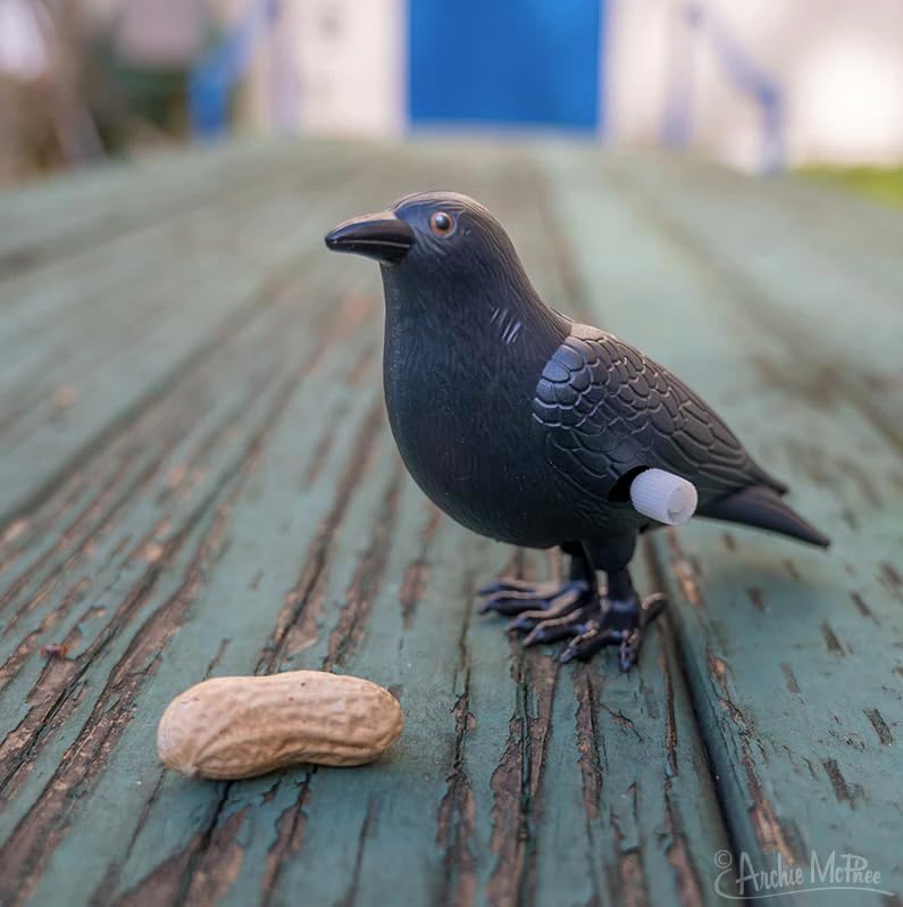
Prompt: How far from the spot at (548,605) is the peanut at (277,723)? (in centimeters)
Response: roughly 7.5 centimeters

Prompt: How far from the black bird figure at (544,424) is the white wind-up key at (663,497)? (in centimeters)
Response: roughly 2.4 centimeters

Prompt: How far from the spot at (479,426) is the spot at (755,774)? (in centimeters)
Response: roughly 7.4 centimeters

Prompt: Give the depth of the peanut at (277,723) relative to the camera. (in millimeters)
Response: roughly 273 millimeters

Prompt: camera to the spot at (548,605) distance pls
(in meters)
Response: roughly 0.330 meters

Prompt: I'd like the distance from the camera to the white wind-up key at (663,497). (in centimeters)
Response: roughly 29.0 centimeters

